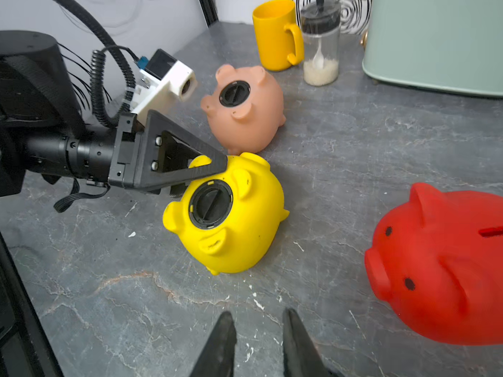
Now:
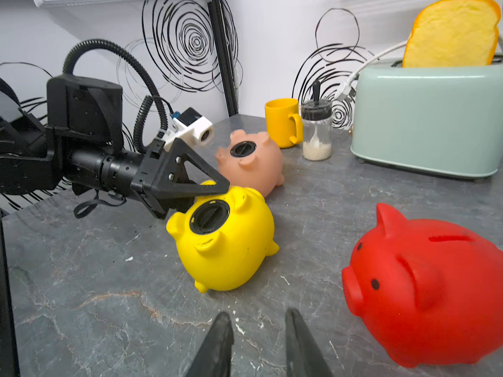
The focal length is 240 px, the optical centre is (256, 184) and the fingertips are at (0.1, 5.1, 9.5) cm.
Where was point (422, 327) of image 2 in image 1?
[464, 330]
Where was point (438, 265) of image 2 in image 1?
[489, 270]
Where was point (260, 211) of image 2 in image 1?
[268, 191]
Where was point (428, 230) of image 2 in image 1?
[477, 219]
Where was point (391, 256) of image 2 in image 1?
[432, 256]
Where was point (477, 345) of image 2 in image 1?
out of view
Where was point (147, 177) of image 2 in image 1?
[126, 169]
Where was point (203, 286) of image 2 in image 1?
[215, 271]
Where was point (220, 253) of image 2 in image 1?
[229, 249]
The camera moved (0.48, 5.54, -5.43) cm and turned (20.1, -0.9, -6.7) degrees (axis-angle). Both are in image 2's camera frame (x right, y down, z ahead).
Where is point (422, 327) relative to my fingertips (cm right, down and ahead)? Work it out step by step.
Match in image 1: (464, 330)
Lens distortion: small
Corrected for the turn = (464, 330) rotated by (-20.1, 0.9, 6.7) degrees = (525, 529)
Disparity in y = 529 - 327 = 202 px
Pixels from centre = 529 - 184 = 345 px
Depth = (focal length * move down - pixels from centre * move ahead) / disparity = (240 * 5.54 - 345 * (-5.43)) / 202 = (1329.6 - (-1873.35)) / 202 = 3202.95 / 202 = 15.9 cm
Right of the camera ~ 11.0 cm
Down from the camera ~ 8.9 cm
From the fingertips = (right, down, depth) - fingertips = (11.0, 8.9, 15.9) - (0.1, 5.1, 9.5) = (10.9, 3.8, 6.4) cm
Between the fingers? no
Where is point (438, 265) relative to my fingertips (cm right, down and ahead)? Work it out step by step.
Match in image 1: (489, 270)
Lens distortion: small
Corrected for the turn = (489, 270) rotated by (-20.1, 0.9, 6.7) degrees = (538, 425)
Disparity in y = 425 - 265 = 160 px
Pixels from centre = 425 - 184 = 241 px
Depth = (focal length * move down - pixels from centre * move ahead) / disparity = (240 * 5.54 - 241 * (-5.43)) / 160 = (1329.6 - (-1308.63)) / 160 = 2638.23 / 160 = 16.5 cm
Right of the camera ~ 12.5 cm
Down from the camera ~ 5.2 cm
From the fingertips = (right, down, depth) - fingertips = (12.5, 5.2, 16.5) - (0.1, 5.1, 9.5) = (12.4, 0.1, 7.0) cm
Between the fingers? no
